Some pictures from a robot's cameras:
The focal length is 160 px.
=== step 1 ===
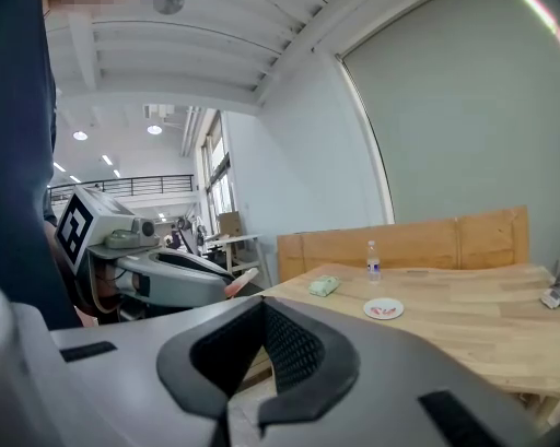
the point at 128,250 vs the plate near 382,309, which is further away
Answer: The plate near 382,309.
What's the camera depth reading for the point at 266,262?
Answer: 202 cm.
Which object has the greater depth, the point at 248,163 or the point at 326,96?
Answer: The point at 248,163.
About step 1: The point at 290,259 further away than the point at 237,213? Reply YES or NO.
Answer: NO.
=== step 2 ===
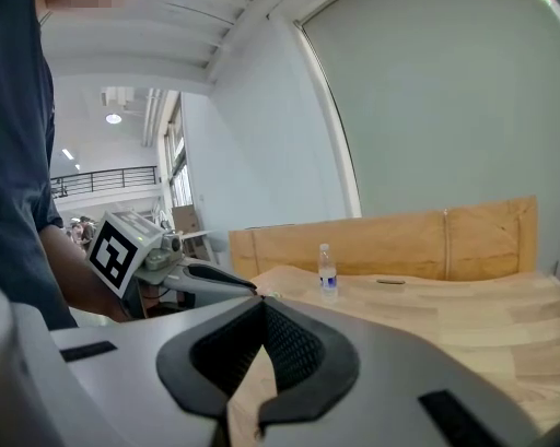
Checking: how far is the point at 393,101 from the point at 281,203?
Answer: 97 cm.
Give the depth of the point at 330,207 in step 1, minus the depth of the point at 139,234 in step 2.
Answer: 130 cm.
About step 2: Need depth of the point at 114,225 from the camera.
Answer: 12 cm.
